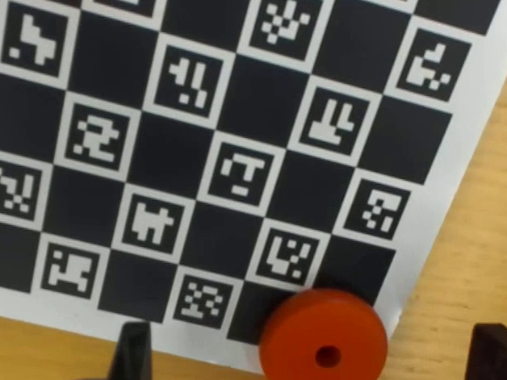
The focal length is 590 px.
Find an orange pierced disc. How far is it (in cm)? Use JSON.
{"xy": [324, 340], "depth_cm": 17.1}
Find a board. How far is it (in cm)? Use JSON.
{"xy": [77, 150], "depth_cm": 16.0}
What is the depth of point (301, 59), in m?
0.152
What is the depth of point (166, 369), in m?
0.193
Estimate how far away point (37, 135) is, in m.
0.158
